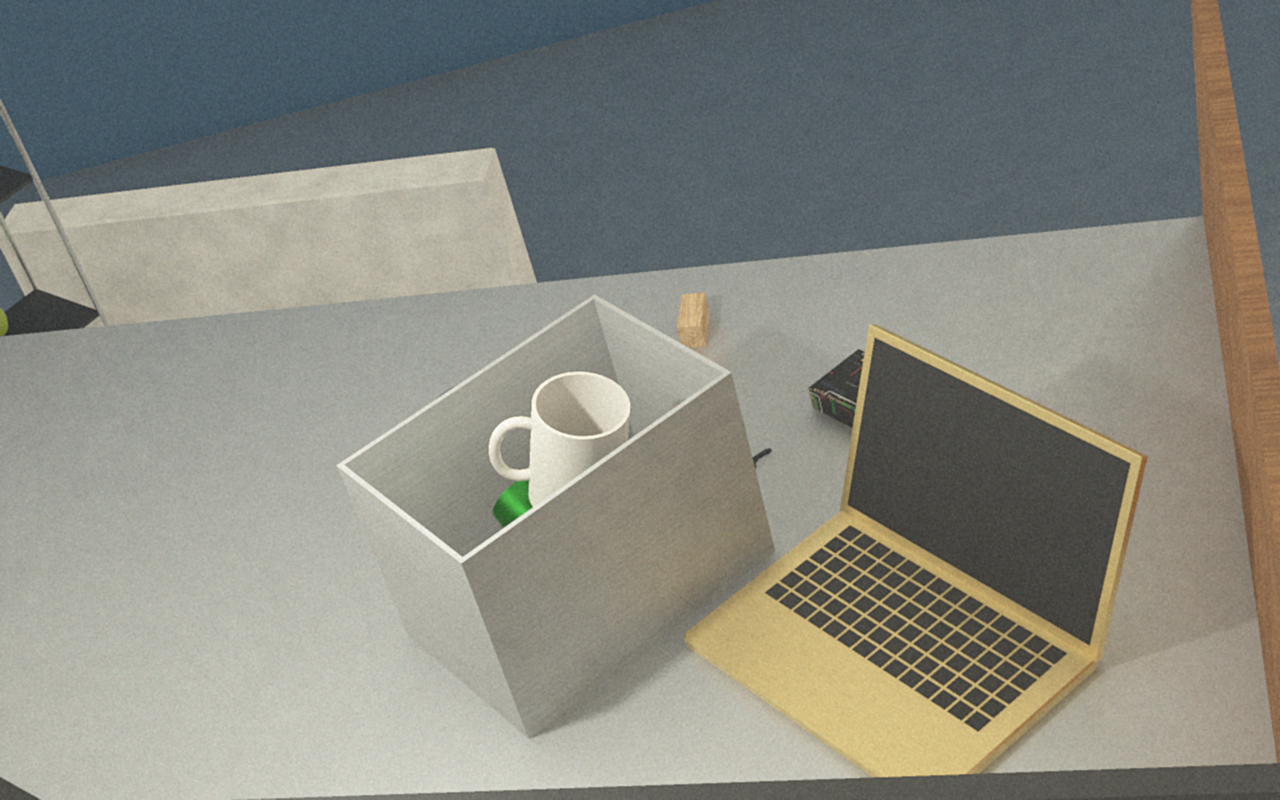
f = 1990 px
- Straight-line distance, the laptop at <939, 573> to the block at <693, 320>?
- From the laptop at <939, 573> to the block at <693, 320> it is 0.47 metres.
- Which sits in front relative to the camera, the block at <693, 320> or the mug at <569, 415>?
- Checking the block at <693, 320> against the mug at <569, 415>, the one with less depth is the mug.
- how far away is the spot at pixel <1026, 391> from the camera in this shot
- From the viewpoint of this photo, the spot at pixel <1026, 391> is 1.98 metres away.
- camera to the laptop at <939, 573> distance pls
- In camera coordinates, the laptop at <939, 573> has a depth of 1.79 metres.
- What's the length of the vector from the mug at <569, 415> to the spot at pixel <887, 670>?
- The direct distance between the mug at <569, 415> and the spot at pixel <887, 670> works out to 0.36 metres.
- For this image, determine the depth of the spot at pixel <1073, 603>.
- From the lens, the spot at pixel <1073, 603> is about 1.68 metres away.
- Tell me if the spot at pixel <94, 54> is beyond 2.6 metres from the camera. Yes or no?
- Yes.
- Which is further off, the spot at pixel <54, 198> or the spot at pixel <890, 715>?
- Between the spot at pixel <890, 715> and the spot at pixel <54, 198>, the one that lies farther from the camera is the spot at pixel <54, 198>.
